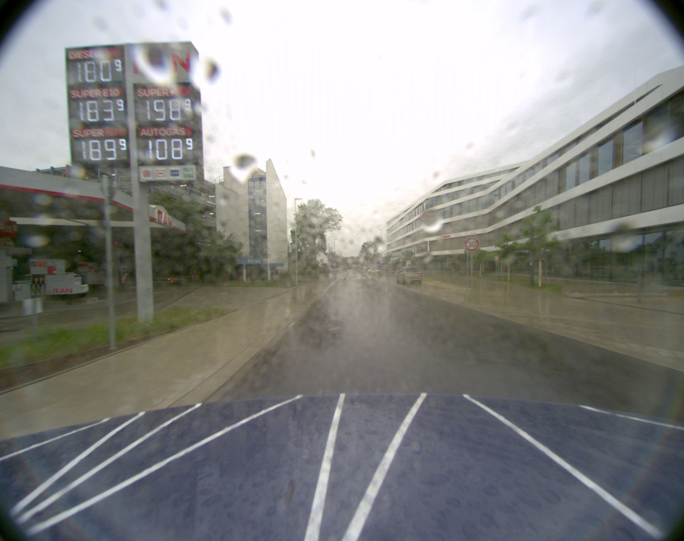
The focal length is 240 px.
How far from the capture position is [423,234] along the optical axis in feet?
251

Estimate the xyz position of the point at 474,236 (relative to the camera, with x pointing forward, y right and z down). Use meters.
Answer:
(56.50, 30.93, -8.54)

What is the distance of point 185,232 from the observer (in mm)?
20772

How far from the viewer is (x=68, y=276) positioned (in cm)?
1194

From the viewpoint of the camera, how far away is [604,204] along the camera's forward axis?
71.3 feet

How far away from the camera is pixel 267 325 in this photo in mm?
7196

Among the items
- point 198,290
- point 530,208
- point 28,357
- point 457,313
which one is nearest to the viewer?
point 28,357

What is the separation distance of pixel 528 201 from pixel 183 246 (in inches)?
1812

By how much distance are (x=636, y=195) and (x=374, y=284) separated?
46291 millimetres

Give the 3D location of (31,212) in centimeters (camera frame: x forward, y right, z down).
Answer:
(1179, -1531, -299)

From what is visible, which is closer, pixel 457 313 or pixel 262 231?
pixel 457 313

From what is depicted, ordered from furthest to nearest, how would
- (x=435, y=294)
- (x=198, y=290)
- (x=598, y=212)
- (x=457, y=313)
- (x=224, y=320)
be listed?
(x=598, y=212) > (x=198, y=290) > (x=435, y=294) > (x=457, y=313) > (x=224, y=320)

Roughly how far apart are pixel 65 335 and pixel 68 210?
1099 centimetres

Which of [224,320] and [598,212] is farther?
[598,212]

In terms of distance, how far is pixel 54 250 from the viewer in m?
25.5

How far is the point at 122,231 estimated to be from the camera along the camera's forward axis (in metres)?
18.2

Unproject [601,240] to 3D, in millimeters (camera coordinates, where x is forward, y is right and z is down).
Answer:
(22598, 24309, -3085)

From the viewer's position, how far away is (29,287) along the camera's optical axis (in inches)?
447

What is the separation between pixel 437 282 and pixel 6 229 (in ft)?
98.3

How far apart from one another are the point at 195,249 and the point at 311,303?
19367 mm

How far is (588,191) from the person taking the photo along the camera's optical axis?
23155 millimetres

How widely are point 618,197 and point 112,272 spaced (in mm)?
43696

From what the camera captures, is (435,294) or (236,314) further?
(435,294)
